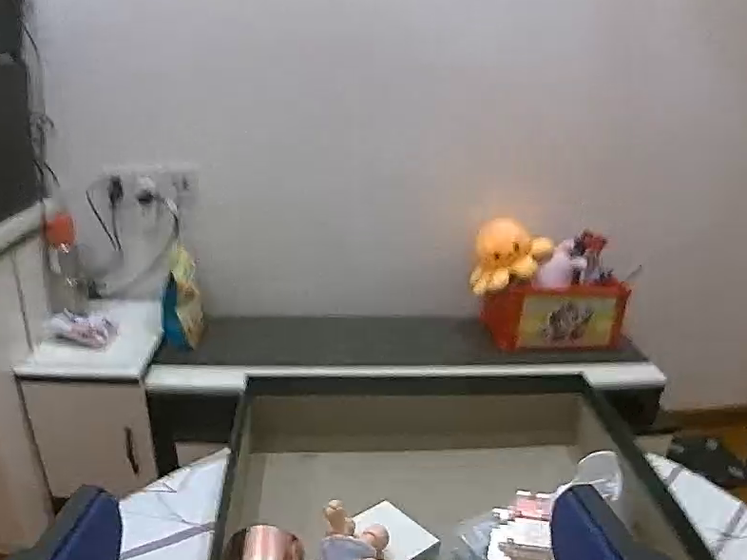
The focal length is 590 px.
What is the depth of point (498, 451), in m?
0.436
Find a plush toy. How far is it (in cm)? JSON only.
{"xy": [510, 255], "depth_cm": 124.4}
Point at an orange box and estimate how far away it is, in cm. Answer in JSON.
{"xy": [526, 318], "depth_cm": 125.5}
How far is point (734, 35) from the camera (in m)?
1.175
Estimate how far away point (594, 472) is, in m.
0.340
